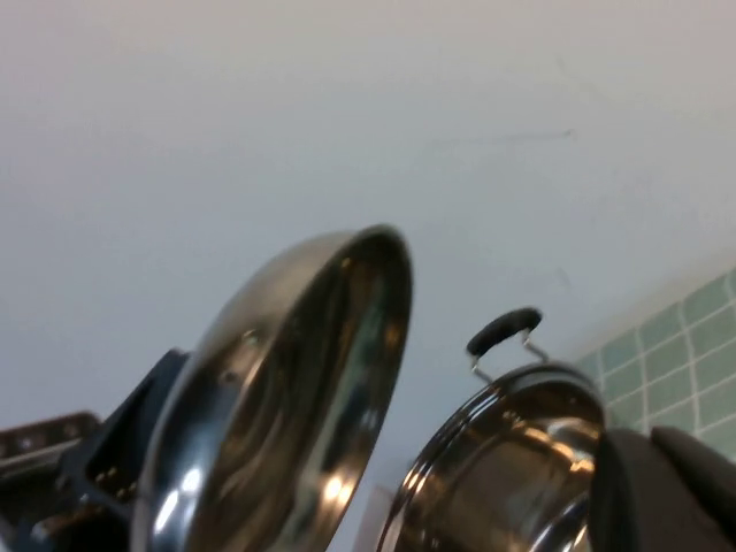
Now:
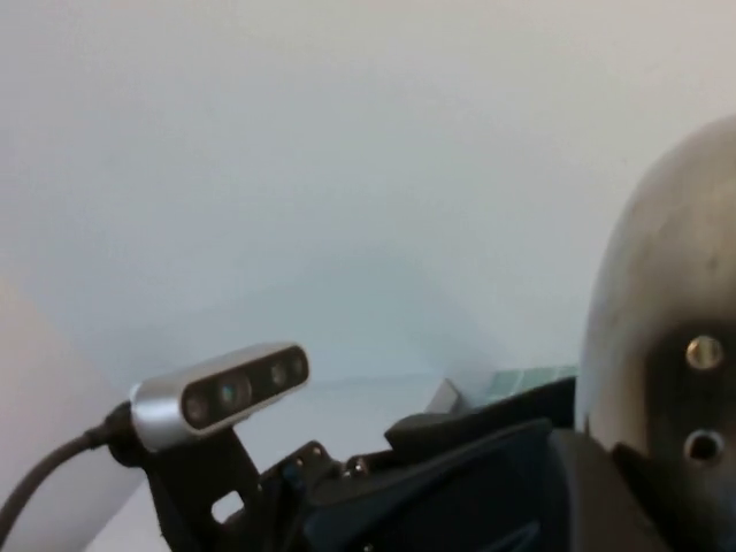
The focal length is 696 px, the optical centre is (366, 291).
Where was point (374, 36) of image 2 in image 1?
[217, 223]
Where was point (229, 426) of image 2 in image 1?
moved
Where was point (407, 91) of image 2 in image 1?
[255, 256]
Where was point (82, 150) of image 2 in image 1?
[19, 385]
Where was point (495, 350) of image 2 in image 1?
[406, 451]
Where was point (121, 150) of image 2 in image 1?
[51, 374]
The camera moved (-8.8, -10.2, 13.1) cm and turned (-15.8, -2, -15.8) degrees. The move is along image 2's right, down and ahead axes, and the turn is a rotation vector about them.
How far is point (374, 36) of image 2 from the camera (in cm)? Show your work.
Same point in image 1: (217, 223)
Lens distortion: small
Without the rotation = (217, 223) rotated by (15.8, 2, 15.8) degrees = (285, -17)
Parallax in x = 285 − 374 = -89 px
Pixels from centre = 285 − 366 = -81 px
Depth = (focal length × move right − pixels from centre × move ahead) ÷ parallax = (696 × (-8.8) − (-81) × 13.1) ÷ (-89) = (-6124.8 − (-1061.1)) ÷ (-89) = -5063.7 ÷ (-89) = 56.9 cm
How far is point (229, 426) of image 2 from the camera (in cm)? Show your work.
Same point in image 1: it moved, so can't triangulate
Estimated depth ≈ 27.1 cm
